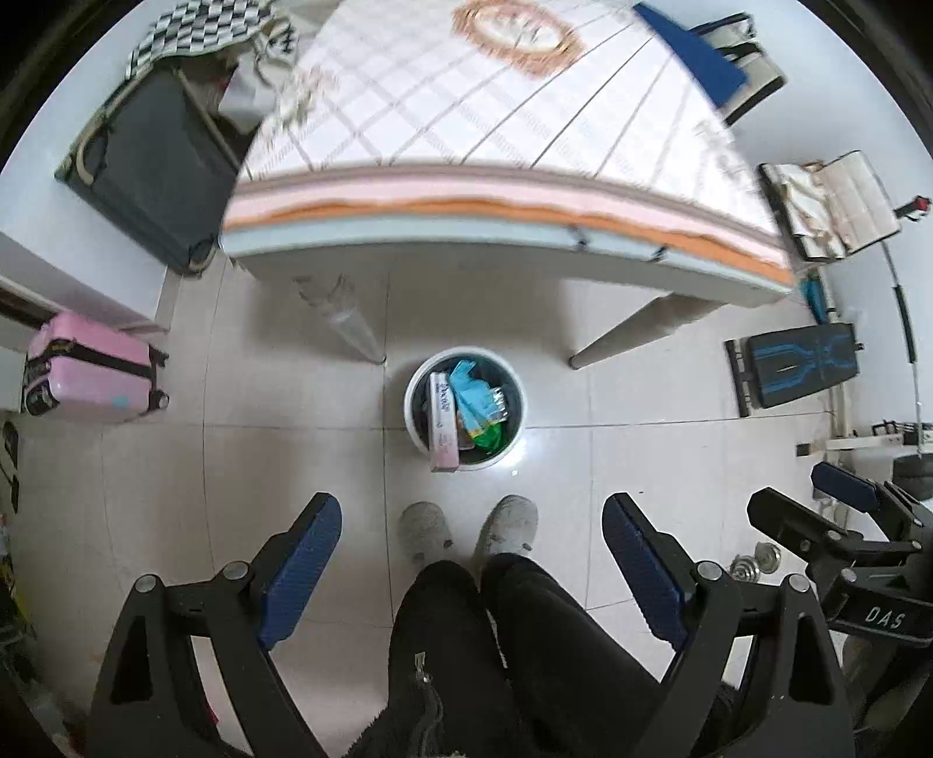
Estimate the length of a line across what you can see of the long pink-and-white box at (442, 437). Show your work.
Actual span ≈ 19.2 cm
Endpoints: (441, 373), (444, 472)
Apparent span = sqrt((444 - 441)^2 + (472 - 373)^2) = 99 px
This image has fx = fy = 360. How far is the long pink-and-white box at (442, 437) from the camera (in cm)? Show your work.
Distance from the camera = focal length * actual span / apparent span = 360 * 19.2 / 99 = 69.8 cm
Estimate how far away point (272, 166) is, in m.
0.252
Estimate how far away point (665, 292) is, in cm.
103.3
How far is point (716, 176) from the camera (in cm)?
30.7
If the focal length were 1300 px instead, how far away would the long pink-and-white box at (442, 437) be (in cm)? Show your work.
Distance from the camera = focal length * actual span / apparent span = 1300 * 19.2 / 99 = 252.1 cm
